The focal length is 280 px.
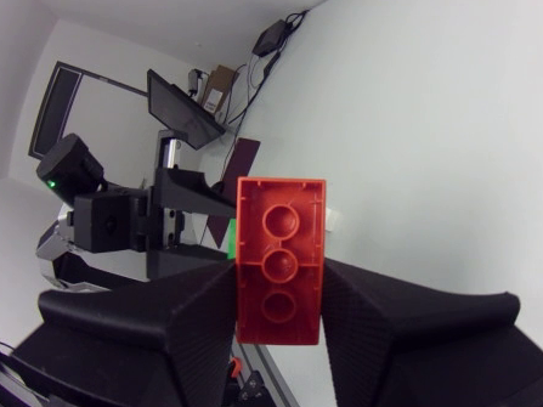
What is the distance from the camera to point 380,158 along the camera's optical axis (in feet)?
1.18

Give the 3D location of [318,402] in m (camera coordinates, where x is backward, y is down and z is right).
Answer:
(-0.309, 0.280, 0.062)

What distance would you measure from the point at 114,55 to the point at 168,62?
572 mm

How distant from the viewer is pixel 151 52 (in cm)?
220.9

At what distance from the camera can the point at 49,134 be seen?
2080 millimetres

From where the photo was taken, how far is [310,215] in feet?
0.35

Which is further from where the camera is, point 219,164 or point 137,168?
point 137,168

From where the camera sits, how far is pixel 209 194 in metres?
0.21

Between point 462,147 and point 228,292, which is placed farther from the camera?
point 462,147

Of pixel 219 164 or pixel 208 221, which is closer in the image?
pixel 208 221

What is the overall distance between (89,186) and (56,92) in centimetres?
287.0

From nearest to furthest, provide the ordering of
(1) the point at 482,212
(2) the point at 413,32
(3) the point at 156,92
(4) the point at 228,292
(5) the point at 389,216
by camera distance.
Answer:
1. (4) the point at 228,292
2. (1) the point at 482,212
3. (5) the point at 389,216
4. (2) the point at 413,32
5. (3) the point at 156,92

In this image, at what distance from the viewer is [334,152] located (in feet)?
1.52

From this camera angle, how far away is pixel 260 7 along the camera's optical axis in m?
0.95

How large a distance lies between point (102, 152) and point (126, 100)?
56.6cm

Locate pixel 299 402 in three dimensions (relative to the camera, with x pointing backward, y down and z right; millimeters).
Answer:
(-341, 305, 38)

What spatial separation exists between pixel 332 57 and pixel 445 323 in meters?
0.65

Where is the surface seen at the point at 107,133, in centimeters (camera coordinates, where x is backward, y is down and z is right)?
(-230.4, -66.6, -161.3)

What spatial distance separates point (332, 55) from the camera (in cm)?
57.2

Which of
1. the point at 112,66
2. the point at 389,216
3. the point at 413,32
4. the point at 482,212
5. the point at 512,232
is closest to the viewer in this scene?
the point at 512,232

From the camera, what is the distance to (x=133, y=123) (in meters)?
2.36

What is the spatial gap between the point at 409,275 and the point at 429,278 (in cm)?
2.6

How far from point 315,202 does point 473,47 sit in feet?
1.12
